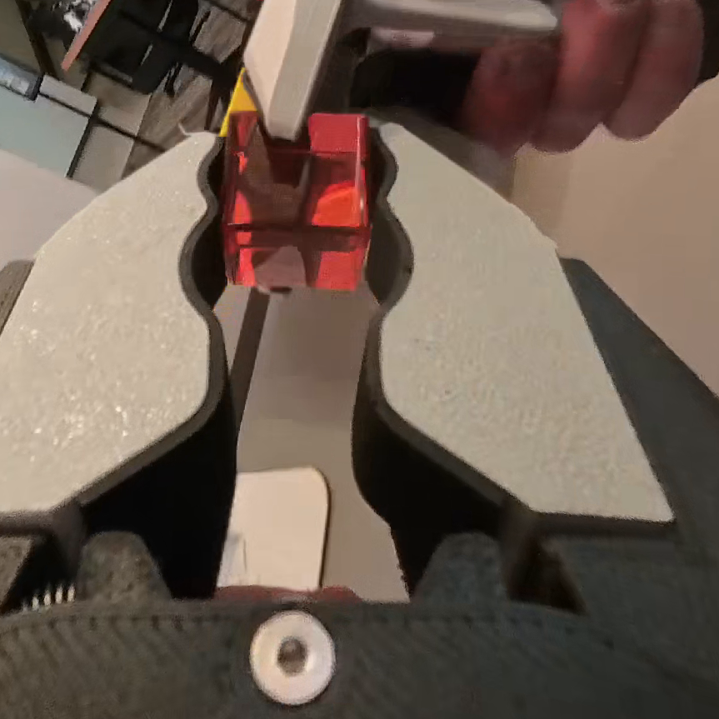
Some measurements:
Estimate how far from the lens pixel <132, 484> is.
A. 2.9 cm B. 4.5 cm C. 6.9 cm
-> C
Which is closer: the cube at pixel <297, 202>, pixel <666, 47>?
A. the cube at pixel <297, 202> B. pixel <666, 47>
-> A
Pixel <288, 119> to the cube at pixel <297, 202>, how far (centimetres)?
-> 1.4 cm
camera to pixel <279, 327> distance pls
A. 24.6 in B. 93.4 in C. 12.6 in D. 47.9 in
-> A
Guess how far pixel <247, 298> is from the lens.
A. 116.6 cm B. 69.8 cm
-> B
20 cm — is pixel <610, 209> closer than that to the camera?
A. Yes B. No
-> B
